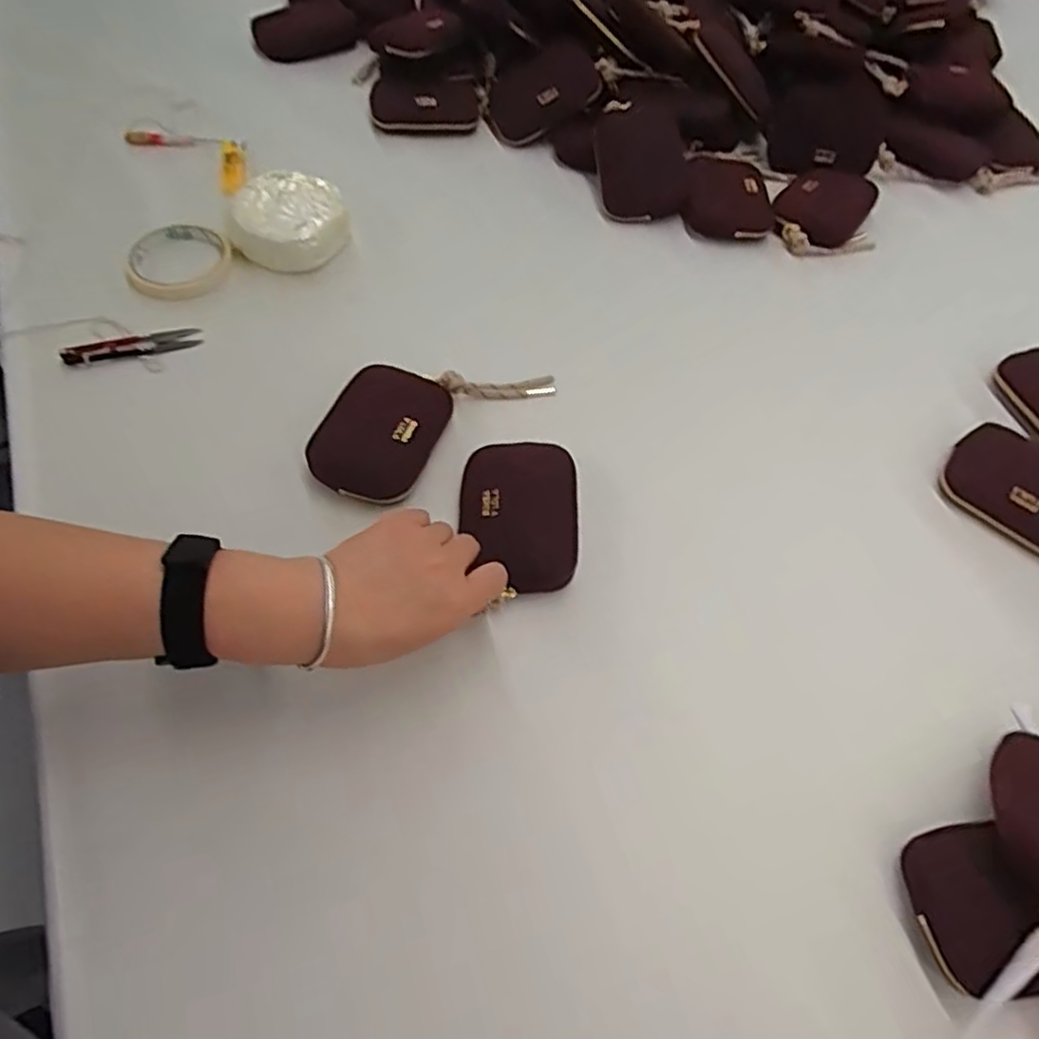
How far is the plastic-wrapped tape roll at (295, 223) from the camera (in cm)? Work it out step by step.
Edges: (225, 223), (349, 223)
Real size ≈ 11.3 cm
Size in the image = 349 - 225 = 124 px
Focal length ≈ 720 px
Distance = focal length × real size / size in the image = 720 × 11.3 / 124 = 65.6 cm
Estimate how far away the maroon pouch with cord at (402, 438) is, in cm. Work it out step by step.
Edges: (365, 503), (546, 377)
Real size ≈ 17.3 cm
Size in the image = √((546 - 365)² + (503 - 377)²) = 221 px
Distance = focal length × real size / size in the image = 720 × 17.3 / 221 = 56.4 cm
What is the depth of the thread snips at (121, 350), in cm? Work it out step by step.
Edges: (59, 358), (202, 337)
Real size ≈ 11.9 cm
Size in the image = √((202 - 59)² + (358 - 337)²) = 145 px
Distance = focal length × real size / size in the image = 720 × 11.9 / 145 = 59.1 cm
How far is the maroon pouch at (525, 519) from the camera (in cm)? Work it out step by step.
Edges: (521, 442), (521, 595)
Real size ≈ 11.0 cm
Size in the image = 595 - 442 = 153 px
Distance = focal length × real size / size in the image = 720 × 11.0 / 153 = 51.8 cm
